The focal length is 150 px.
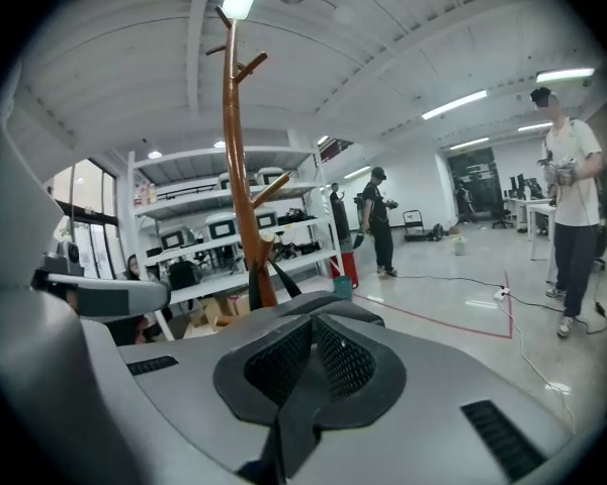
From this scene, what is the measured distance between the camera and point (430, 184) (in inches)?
121.28

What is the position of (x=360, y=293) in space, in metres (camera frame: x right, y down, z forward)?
(0.721, 0.652, 1.808)

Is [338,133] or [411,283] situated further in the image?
[338,133]

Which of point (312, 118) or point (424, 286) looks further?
point (312, 118)

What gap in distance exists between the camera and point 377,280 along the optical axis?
2030 mm

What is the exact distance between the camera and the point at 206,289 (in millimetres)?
1194

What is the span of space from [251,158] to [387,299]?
2169 millimetres

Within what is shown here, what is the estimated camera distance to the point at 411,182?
11.395ft

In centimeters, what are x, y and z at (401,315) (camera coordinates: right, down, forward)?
(89.2, 68.2, 117.4)

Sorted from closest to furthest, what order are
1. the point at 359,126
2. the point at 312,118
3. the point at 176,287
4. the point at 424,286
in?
1. the point at 176,287
2. the point at 424,286
3. the point at 312,118
4. the point at 359,126

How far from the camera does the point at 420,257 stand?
7.702 feet

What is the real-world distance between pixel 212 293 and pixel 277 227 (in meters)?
0.887

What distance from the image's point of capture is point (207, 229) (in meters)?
1.250

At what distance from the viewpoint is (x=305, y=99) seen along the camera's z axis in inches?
71.09

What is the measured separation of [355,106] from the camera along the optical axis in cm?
201.7

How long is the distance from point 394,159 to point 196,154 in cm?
470.8

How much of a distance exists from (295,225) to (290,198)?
2.470 ft

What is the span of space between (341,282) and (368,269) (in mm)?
1090

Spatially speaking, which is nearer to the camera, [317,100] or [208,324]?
[208,324]

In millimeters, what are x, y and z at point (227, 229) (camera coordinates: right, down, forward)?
(-703, -115, 1330)

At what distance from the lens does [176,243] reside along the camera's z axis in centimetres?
120.6

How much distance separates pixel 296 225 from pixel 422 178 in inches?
153.62

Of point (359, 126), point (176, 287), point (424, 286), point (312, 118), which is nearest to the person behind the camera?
point (176, 287)
